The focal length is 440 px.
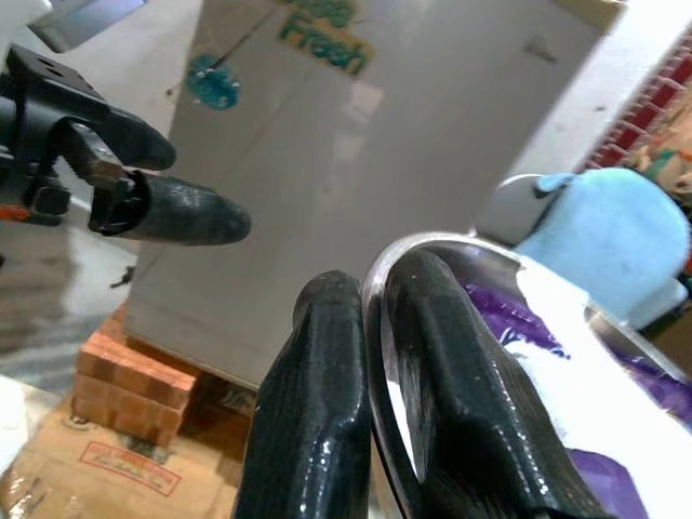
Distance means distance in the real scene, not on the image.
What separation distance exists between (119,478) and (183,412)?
0.504 feet

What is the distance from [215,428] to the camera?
0.93 meters

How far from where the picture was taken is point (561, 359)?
0.570 feet

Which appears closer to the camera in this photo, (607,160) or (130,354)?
(130,354)

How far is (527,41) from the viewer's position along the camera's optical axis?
505 mm

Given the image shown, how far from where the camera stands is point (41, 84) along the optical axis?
16.8 cm

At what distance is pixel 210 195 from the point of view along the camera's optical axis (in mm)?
207

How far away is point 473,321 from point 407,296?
0.63 inches

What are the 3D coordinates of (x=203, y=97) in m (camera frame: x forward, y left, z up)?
(0.569, 0.194, 0.201)

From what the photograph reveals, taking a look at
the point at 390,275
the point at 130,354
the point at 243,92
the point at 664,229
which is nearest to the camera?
the point at 390,275

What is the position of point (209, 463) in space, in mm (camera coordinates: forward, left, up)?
(864, 286, -421)

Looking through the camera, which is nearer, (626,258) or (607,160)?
(626,258)

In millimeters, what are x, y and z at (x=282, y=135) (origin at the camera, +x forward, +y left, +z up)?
(582, 93, 154)

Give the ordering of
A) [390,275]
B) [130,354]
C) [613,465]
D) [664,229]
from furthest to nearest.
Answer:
1. [664,229]
2. [130,354]
3. [613,465]
4. [390,275]

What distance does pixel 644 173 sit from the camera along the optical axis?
3.498 feet

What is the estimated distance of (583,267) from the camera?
0.90 metres

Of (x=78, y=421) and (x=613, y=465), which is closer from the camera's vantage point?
(x=613, y=465)

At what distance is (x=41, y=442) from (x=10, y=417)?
0.08 m

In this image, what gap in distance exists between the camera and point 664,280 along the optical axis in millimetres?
903

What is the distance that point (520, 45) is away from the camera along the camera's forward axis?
0.51m

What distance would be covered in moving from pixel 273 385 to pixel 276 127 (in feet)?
1.81

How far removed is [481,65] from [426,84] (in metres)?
0.07

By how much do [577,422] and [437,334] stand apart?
0.384 feet
